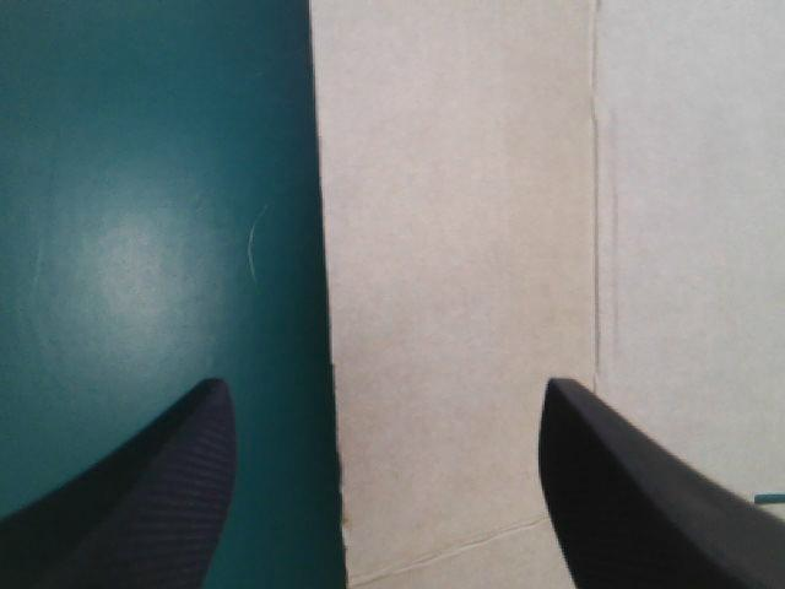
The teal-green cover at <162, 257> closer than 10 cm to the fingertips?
no
